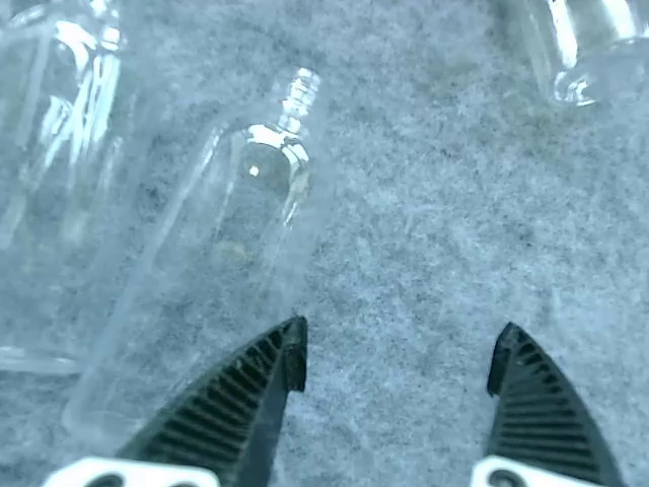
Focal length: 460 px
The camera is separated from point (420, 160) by 6.5 inches.
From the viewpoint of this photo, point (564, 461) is 3.1 inches away.
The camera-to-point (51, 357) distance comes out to 5.2 inches.
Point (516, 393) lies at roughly 3.8 inches from the camera.
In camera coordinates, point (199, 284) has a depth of 5.7 inches.
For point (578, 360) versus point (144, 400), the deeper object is point (578, 360).
